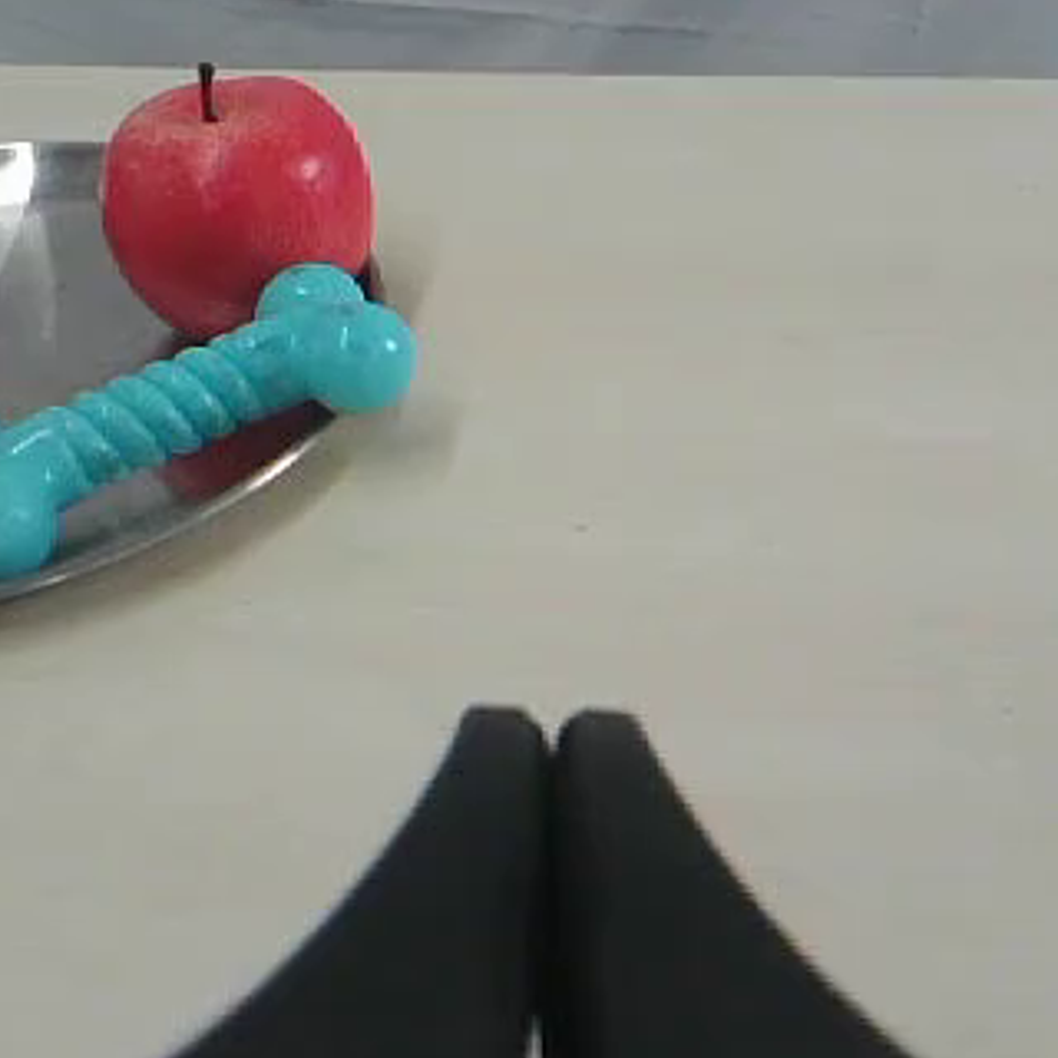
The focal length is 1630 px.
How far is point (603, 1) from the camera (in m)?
1.083
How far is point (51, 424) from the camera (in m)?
0.425
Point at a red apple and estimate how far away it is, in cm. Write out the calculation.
Pixel: (233, 186)
Opposite edges: (112, 243), (352, 134)
Size in the image = √((352 − 112)² + (243 − 134)²) = 264 px
Physical size ≈ 7.9 cm
Depth = focal length × physical size / size in the image = 1630 × 7.9 / 264 = 48.8 cm
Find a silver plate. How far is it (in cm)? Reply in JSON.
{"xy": [11, 319], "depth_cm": 51.7}
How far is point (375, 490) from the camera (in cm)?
44.6
